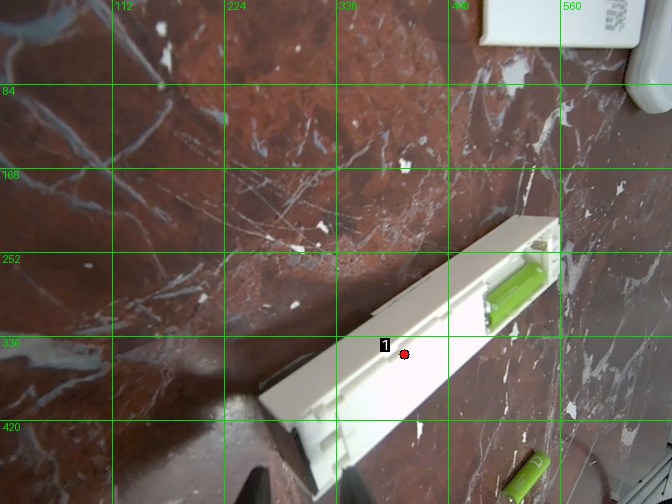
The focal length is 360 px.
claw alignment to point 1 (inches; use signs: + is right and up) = +1.3, +0.7
